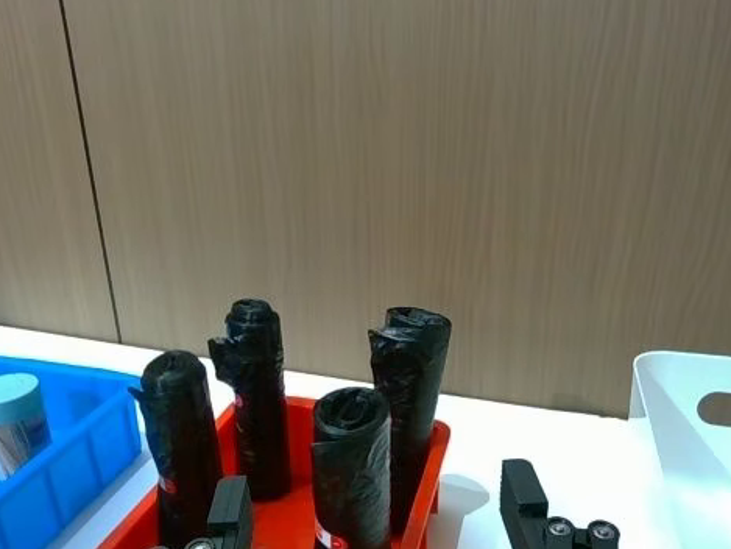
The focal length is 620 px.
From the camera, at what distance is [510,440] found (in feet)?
1.86

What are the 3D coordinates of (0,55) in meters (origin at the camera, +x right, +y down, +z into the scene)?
(-0.401, -0.241, 0.675)

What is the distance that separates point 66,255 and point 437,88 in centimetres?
48.9

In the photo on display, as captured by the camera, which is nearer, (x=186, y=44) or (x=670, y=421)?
(x=670, y=421)

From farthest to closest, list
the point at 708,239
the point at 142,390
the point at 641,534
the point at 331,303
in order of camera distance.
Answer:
1. the point at 331,303
2. the point at 708,239
3. the point at 641,534
4. the point at 142,390

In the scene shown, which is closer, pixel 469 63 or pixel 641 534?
pixel 641 534

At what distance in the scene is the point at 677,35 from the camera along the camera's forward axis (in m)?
0.48

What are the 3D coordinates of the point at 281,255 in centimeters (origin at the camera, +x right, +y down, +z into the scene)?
(-8.9, -2.0, 65.3)

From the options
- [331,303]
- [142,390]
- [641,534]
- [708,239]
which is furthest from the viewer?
[331,303]

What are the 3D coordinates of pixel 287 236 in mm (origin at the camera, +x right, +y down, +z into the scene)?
(-82, -39, 644)

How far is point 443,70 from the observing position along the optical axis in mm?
544

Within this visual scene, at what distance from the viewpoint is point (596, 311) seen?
57.1 centimetres

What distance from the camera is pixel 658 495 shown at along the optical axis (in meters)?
0.33

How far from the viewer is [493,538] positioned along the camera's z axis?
447mm

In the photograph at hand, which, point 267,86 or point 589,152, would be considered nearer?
point 589,152

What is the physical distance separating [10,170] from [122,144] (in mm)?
168

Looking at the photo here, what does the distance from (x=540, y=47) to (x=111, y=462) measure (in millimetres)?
497

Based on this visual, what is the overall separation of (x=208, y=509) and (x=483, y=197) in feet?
1.17

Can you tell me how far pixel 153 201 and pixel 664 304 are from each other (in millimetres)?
531

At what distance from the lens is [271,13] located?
57.3cm

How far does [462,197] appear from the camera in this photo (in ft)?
1.89

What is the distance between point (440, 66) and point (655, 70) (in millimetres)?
174

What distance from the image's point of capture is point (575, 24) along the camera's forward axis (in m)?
0.50
